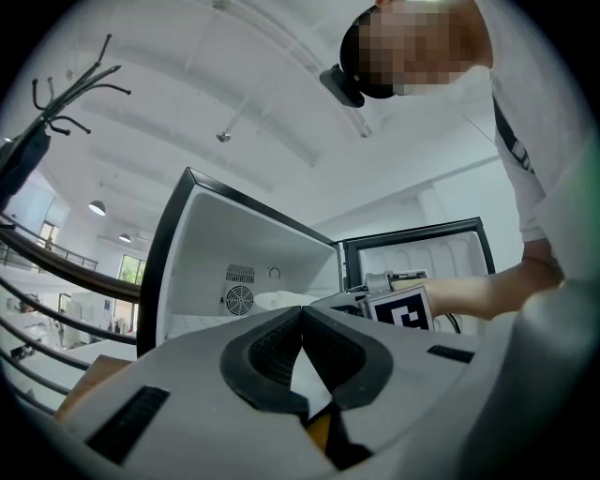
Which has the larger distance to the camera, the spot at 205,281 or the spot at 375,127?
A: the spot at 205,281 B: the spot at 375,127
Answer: B
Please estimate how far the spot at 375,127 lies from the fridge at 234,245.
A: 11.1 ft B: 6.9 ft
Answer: A
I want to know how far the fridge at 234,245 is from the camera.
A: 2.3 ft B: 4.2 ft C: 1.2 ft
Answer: C
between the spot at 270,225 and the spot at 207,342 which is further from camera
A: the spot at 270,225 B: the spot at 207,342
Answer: A
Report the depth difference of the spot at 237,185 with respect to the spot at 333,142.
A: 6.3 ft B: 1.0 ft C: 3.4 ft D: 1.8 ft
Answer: C
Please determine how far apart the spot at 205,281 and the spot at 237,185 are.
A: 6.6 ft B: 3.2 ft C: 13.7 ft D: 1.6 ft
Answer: C
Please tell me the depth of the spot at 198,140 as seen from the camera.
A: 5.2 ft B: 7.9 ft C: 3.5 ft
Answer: B
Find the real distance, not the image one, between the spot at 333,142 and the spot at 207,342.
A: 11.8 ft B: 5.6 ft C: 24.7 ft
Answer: A
